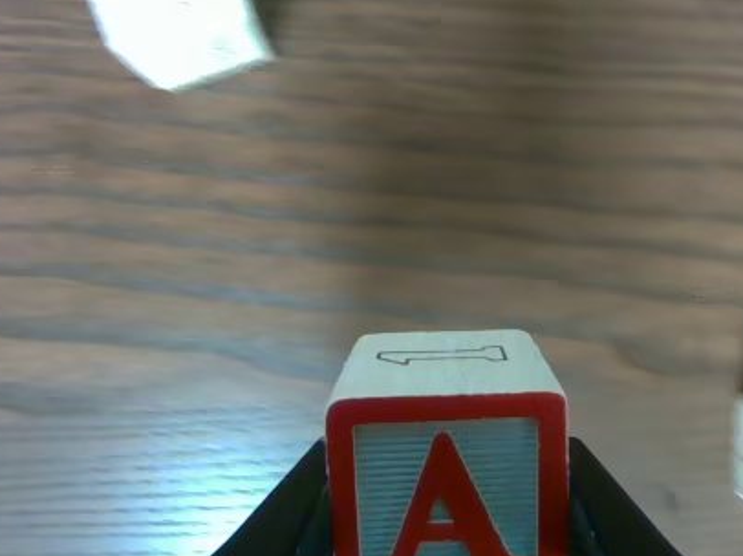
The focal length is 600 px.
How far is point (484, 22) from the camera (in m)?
0.172
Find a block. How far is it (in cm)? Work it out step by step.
Pixel: (447, 406)
Edges: (328, 459), (568, 459)
Apparent size = 568 - 328 = 240 px
Actual size ~ 3.0 cm
Depth = focal length * actual size / apparent size = 600 * 3.0 / 240 = 7.5 cm
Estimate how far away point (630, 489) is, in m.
0.172
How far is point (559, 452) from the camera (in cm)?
7.4
